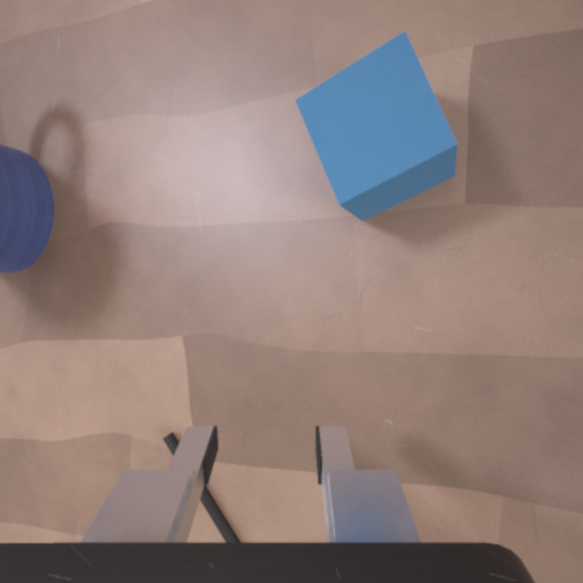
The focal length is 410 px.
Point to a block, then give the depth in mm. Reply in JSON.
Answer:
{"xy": [380, 130], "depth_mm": 133}

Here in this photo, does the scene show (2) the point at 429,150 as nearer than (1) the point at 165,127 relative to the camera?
Yes

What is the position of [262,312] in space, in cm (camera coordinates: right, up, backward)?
(-1.4, -1.0, -19.4)

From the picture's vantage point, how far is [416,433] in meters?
0.170

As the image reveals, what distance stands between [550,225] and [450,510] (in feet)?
0.390

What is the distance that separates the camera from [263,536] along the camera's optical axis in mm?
196

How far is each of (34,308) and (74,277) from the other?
0.121 feet

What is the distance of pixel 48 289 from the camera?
242 millimetres

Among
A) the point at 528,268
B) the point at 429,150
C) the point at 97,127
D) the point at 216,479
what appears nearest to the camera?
the point at 429,150

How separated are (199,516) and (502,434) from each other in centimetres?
15.1

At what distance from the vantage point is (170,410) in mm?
214

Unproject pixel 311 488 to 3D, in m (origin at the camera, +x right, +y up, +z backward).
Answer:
(0.009, -0.091, -0.187)

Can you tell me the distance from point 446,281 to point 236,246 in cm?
9.7

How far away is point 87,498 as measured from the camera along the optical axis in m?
0.236

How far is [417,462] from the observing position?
0.170 m

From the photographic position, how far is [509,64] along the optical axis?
155mm

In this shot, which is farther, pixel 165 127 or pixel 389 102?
pixel 165 127

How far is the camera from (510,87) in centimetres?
15.5
